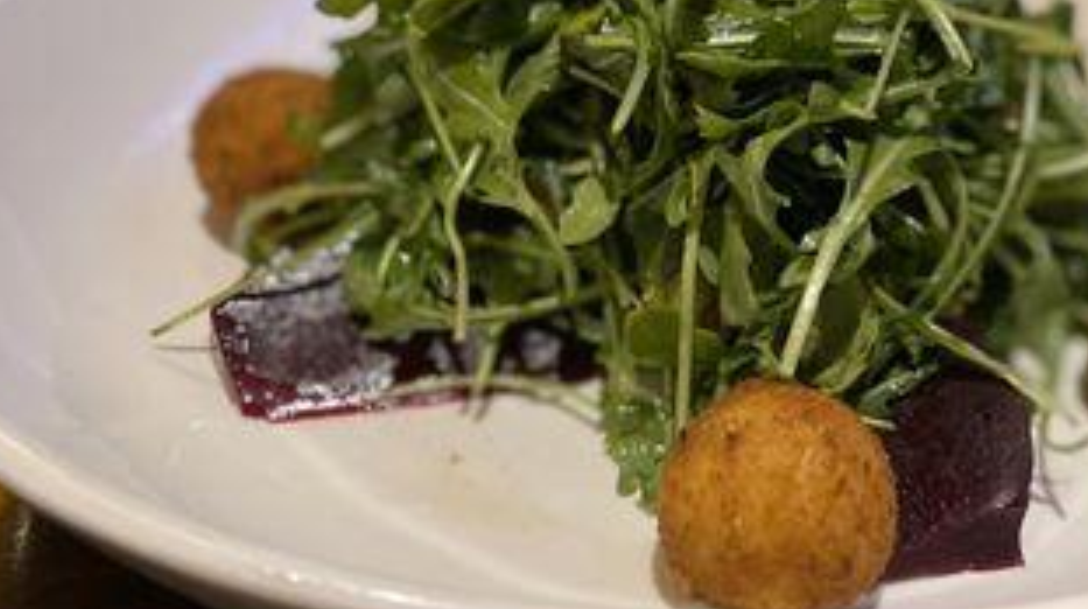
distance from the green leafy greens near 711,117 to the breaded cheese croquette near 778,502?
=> Approximately 71 millimetres.
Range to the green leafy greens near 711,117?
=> Approximately 443 millimetres.
